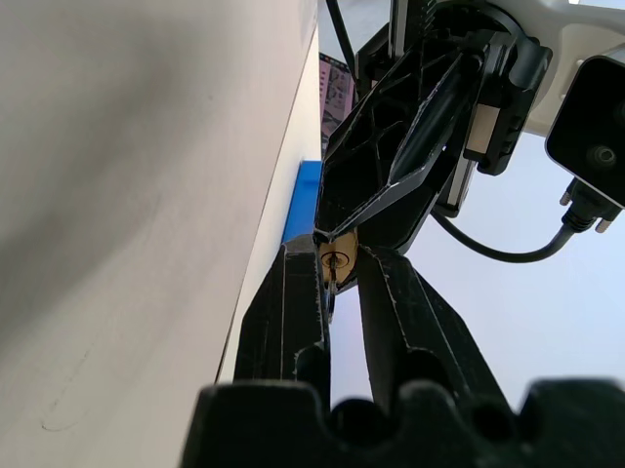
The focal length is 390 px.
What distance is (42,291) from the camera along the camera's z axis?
126mm

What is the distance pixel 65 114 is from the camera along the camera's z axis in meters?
0.125

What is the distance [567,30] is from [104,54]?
161 mm

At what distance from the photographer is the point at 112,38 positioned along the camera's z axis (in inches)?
5.55

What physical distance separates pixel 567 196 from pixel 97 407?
214 millimetres

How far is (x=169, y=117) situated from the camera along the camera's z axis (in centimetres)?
18.6

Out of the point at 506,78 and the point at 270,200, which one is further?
the point at 270,200

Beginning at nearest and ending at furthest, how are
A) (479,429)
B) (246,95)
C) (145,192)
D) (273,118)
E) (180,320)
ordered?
(479,429)
(145,192)
(180,320)
(246,95)
(273,118)

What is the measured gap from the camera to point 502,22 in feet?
0.413

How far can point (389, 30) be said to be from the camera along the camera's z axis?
0.430 feet

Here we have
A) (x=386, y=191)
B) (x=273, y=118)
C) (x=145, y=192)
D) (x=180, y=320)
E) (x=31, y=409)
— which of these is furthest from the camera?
(x=273, y=118)

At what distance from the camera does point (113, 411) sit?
0.566ft

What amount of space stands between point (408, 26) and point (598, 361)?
69.1cm

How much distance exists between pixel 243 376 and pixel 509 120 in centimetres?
11.2

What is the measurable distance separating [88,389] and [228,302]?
0.159 meters

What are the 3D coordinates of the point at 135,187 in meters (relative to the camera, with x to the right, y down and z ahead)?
(-0.074, -0.020, 0.165)

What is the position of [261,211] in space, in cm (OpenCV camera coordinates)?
(-4.6, -2.2, 38.1)

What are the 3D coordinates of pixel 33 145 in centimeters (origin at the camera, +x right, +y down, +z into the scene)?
(-8.3, -2.7, 11.6)

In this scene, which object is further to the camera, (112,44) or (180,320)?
(180,320)

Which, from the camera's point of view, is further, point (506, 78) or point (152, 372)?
point (152, 372)

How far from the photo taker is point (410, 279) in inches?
3.01

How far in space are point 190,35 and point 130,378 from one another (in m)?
0.174

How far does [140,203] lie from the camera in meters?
0.171
